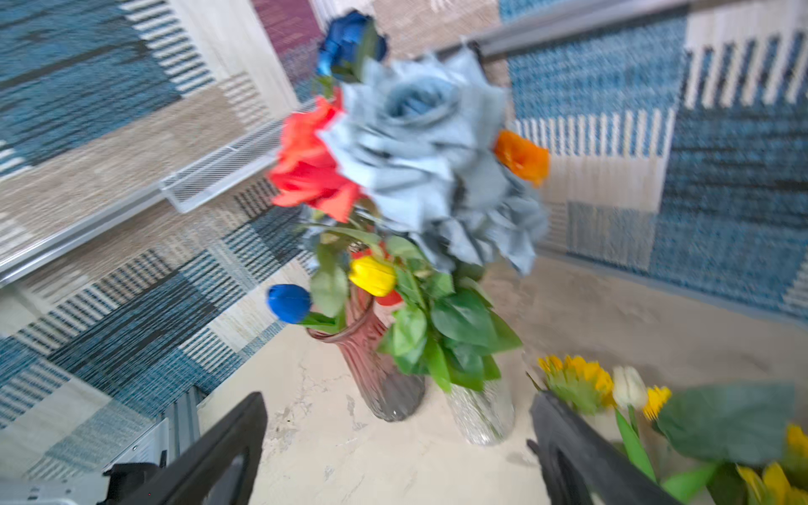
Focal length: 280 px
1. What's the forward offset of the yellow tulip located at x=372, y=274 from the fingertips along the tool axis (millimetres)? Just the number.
165
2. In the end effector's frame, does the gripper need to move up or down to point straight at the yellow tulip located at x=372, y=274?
down
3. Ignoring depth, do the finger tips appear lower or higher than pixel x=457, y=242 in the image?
Lower.
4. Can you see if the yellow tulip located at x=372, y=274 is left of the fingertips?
Yes.
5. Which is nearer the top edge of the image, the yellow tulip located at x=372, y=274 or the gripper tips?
The yellow tulip located at x=372, y=274.
